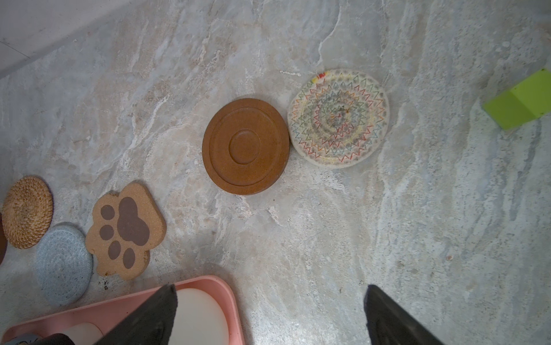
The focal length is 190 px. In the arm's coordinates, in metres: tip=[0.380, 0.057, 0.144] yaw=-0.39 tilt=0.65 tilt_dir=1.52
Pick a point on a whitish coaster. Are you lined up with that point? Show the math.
Whitish coaster: at (338, 118)
Where the gripper would land if lowered straight down: (291, 250)
Error right in the image: about 0.057 m
Error up in the image: about 0.138 m
Image right, in the arm's axes = (cos(yaw), sin(yaw)) = (cos(-0.39), sin(-0.39)) = (0.925, -0.380)
Image up, in the arm's axes = (-sin(yaw), cos(yaw)) = (0.380, 0.925)
Move = error right * image right + error up * image up = 0.057 * (0.925, -0.380) + 0.138 * (0.380, 0.925) = (0.105, 0.106) m
New position = tip + move = (0.380, 0.057) + (0.105, 0.106) = (0.485, 0.163) m
Length of the move = sqrt(0.105^2 + 0.106^2) = 0.149 m
Lined up (within 0.02 m)? 0.149 >= 0.02, so no
